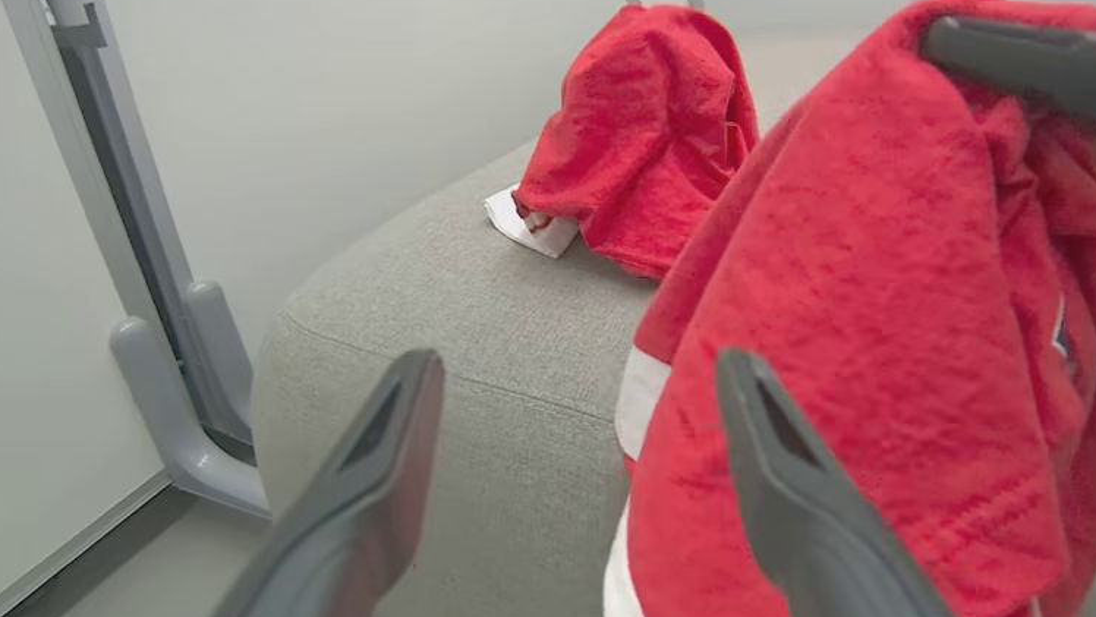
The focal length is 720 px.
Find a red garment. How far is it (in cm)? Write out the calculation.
Pixel: (649, 134)
Edge pixels: (592, 247), (707, 16)
Size in pixels = √((707 − 592)² + (247 − 16)²) = 258 px
Actual size ≈ 14.9 cm
Distance = focal length × actual size / size in pixels = 720 × 14.9 / 258 = 41.6 cm
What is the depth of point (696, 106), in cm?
39.1
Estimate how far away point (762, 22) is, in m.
1.294
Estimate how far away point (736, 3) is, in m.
1.302
